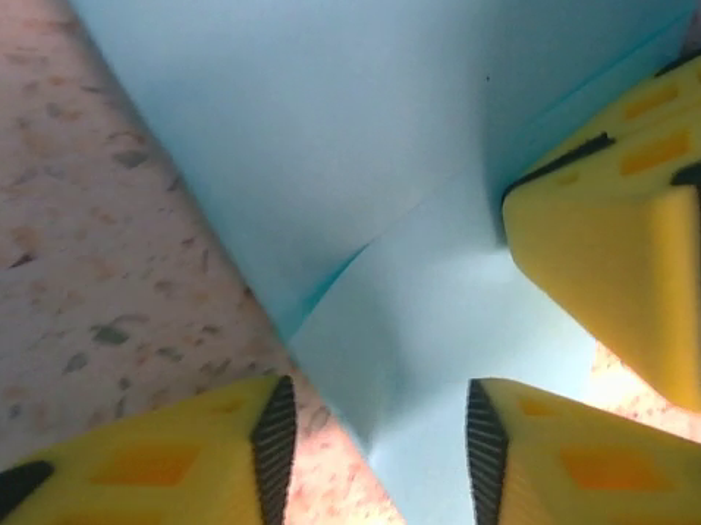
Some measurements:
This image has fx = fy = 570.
Needed: the hand-frame displacement taking the fingertips to the light-blue paper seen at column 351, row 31.
1) 0 in to the left, 2 in up and 1 in forward
2) 0 in to the left, 2 in down and 1 in forward
1) 0 in to the left, 2 in up and 1 in forward
